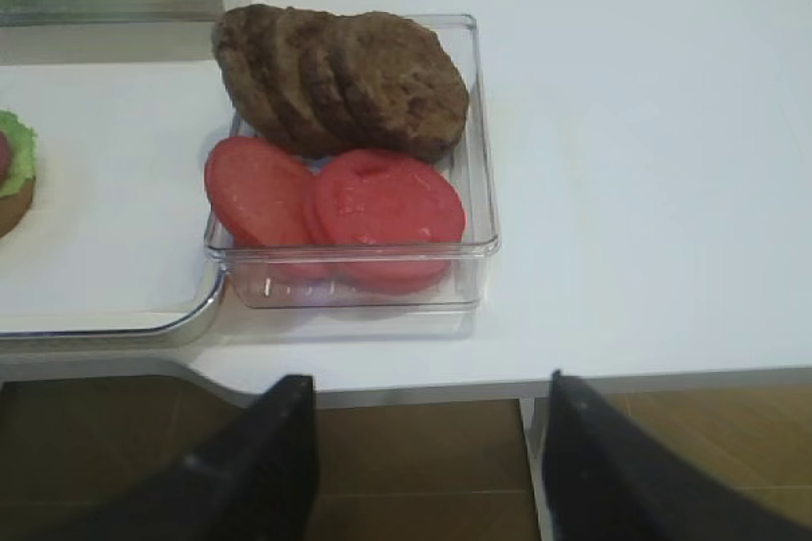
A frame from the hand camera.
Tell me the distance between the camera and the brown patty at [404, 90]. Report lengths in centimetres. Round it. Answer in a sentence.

The camera sees the brown patty at [404, 90] at a depth of 36 centimetres.

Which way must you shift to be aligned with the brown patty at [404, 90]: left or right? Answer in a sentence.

To center on the brown patty at [404, 90], the arm must translate left.

